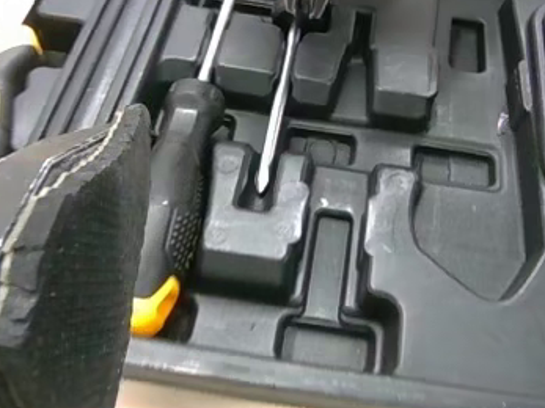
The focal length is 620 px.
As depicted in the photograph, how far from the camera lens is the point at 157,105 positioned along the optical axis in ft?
0.74

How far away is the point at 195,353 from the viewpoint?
0.538 ft

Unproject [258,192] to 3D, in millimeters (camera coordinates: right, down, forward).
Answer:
(-4, -4, 197)

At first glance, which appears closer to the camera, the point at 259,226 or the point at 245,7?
the point at 259,226

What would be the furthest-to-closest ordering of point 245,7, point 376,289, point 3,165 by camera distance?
1. point 245,7
2. point 376,289
3. point 3,165

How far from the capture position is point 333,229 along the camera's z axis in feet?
0.65

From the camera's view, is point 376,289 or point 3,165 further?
point 376,289

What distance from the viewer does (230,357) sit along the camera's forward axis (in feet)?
0.54

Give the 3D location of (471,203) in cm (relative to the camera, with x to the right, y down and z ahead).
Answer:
(6.6, 0.0, 19.9)

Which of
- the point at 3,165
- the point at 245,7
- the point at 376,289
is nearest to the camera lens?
the point at 3,165

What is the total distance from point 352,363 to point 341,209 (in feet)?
0.16

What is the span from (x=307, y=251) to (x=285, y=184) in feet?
0.07

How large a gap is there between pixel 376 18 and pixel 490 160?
0.07 metres

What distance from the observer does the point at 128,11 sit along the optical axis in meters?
0.23

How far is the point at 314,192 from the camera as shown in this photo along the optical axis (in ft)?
0.67

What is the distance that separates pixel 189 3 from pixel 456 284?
15.0 cm

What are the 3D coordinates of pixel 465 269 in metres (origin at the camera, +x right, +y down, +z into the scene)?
(0.058, 0.020, 0.184)

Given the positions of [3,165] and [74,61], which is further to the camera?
[74,61]

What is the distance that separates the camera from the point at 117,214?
0.08 meters

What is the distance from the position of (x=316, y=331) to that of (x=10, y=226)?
0.13 m

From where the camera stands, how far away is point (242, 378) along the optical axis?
161 millimetres

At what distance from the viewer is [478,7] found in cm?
25.9

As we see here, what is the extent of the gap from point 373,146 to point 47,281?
0.17 metres
